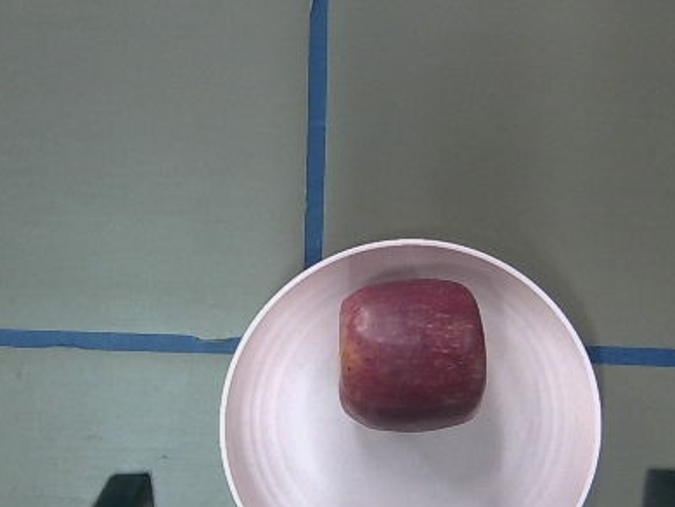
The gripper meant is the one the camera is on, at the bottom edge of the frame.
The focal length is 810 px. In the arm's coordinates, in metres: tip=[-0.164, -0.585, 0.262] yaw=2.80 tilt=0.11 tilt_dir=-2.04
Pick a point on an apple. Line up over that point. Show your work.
Apple: pixel (411, 334)
Going straight down, the gripper lands at: (368, 338)
Offset right in the picture ≈ 0.020 m
Offset up in the picture ≈ 0.002 m
Picture right, in the arm's axes = (cos(yaw), sin(yaw)) = (cos(2.80), sin(2.80)) = (-0.942, 0.335)
Picture up, in the arm's axes = (-sin(yaw), cos(yaw)) = (-0.335, -0.942)
Move = offset right · picture right + offset up · picture up = 0.020 · (-0.942, 0.335) + 0.002 · (-0.335, -0.942) = (-0.020, 0.005) m
Target = tip + move = (-0.164, -0.585) + (-0.020, 0.005) = (-0.184, -0.580) m
Distance to move = √((-0.020)² + 0.005²) = 0.021 m
Lined up already (within 0.02 m)? 0.021 ≥ 0.02, so no
